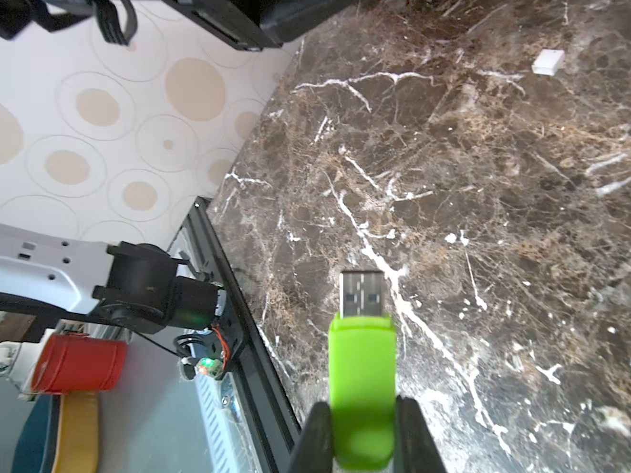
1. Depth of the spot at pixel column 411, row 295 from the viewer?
0.265 m.
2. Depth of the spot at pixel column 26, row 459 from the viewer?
0.682 m.
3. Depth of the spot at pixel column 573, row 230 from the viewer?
0.188 m.
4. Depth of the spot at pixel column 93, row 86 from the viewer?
0.585 m.
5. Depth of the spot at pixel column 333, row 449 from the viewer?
0.086 m.
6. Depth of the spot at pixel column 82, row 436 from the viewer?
0.633 m.
